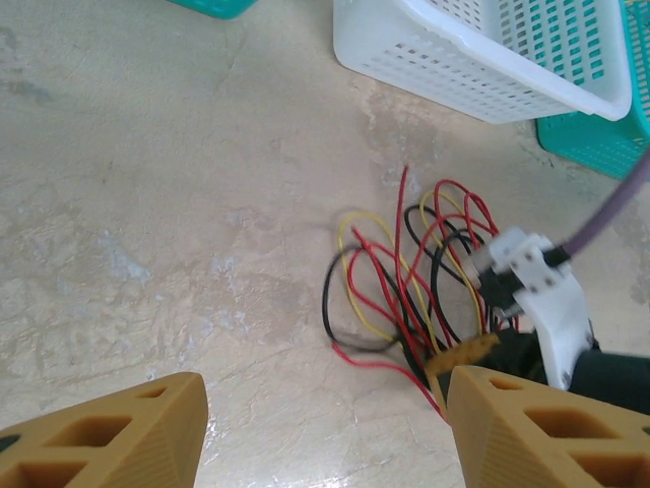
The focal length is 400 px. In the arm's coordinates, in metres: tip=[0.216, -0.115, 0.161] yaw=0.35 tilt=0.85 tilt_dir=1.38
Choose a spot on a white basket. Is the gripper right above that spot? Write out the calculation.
White basket: at (502, 61)
Spot straight below the gripper: (186, 359)
Gap right in the image ≈ 0.143 m
Gap up in the image ≈ 0.174 m
Image right, in the arm's axes = (cos(yaw), sin(yaw)) = (cos(0.35), sin(0.35)) = (0.939, 0.343)
Image up, in the arm's axes = (-sin(yaw), cos(yaw)) = (-0.343, 0.939)
Move = gap right · image right + gap up · image up = 0.143 · (0.939, 0.343) + 0.174 · (-0.343, 0.939) = (0.075, 0.212) m
New position = tip + move = (0.216, -0.115) + (0.075, 0.212) = (0.291, 0.097) m
Length of the move = √(0.075² + 0.212²) = 0.225 m
Lined up (within 0.02 m)? 0.225 ≥ 0.02, so no
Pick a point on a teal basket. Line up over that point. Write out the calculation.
Teal basket: at (607, 146)
Spot straight below the gripper: (186, 359)
Gap right in the image ≈ 0.370 m
Gap up in the image ≈ 0.199 m
Image right, in the arm's axes = (cos(yaw), sin(yaw)) = (cos(0.35), sin(0.35)) = (0.939, 0.343)
Image up, in the arm's axes = (-sin(yaw), cos(yaw)) = (-0.343, 0.939)
Move = gap right · image right + gap up · image up = 0.370 · (0.939, 0.343) + 0.199 · (-0.343, 0.939) = (0.279, 0.314) m
New position = tip + move = (0.216, -0.115) + (0.279, 0.314) = (0.495, 0.199) m
Length of the move = √(0.279² + 0.314²) = 0.420 m
Lined up before the move (within 0.02 m)? 0.420 ≥ 0.02, so no
